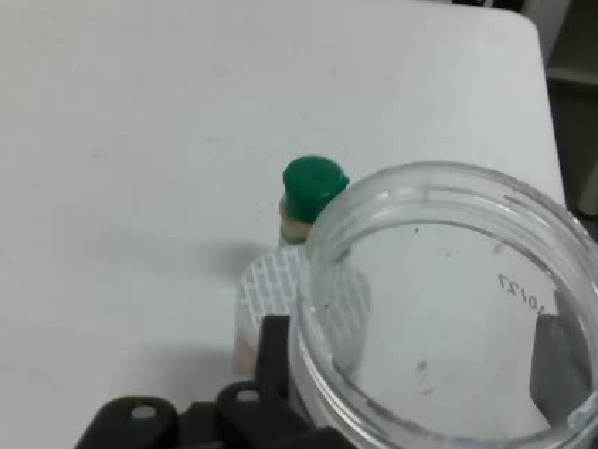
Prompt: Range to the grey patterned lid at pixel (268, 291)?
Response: That's 41.2 cm.

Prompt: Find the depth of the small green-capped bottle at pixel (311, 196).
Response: The depth is 48.5 cm.

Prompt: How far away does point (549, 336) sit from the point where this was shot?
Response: It's 18.6 cm away.

